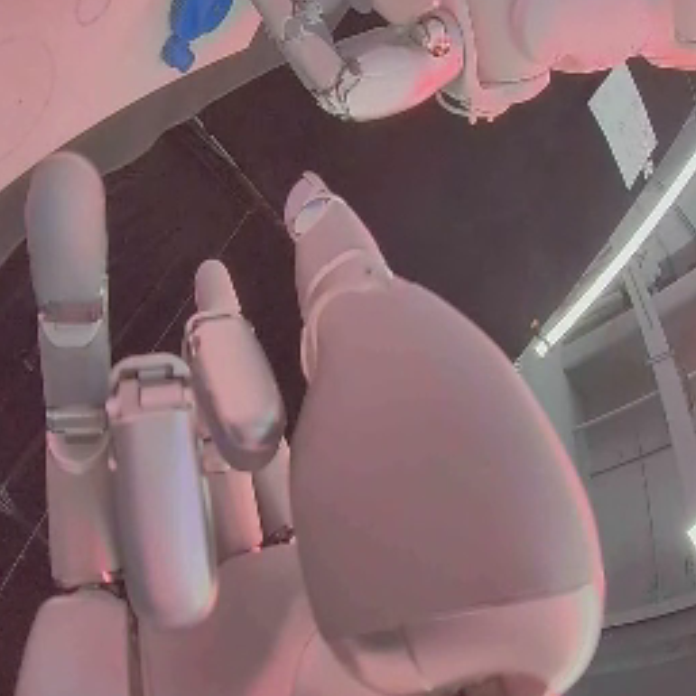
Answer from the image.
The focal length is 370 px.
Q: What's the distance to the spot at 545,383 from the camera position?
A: 2689 millimetres.
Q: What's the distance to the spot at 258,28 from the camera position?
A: 351 millimetres.
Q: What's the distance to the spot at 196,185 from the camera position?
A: 809 millimetres.
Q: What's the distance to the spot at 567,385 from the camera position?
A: 2923 millimetres.
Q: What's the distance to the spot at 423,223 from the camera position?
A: 994 millimetres.
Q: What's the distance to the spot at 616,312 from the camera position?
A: 2583 millimetres.
